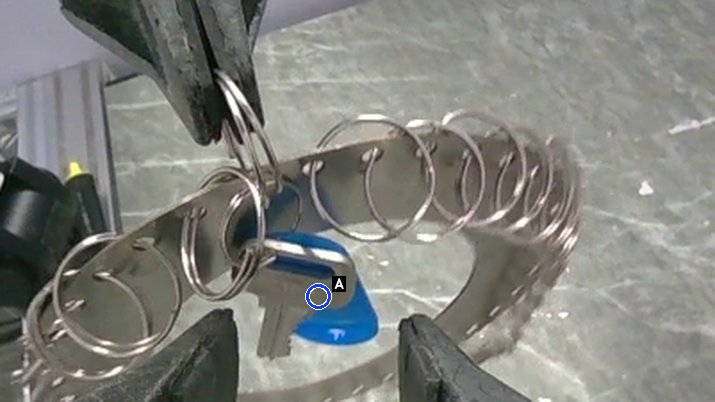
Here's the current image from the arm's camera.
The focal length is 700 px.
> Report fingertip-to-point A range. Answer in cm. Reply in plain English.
The gap is 0.7 cm.
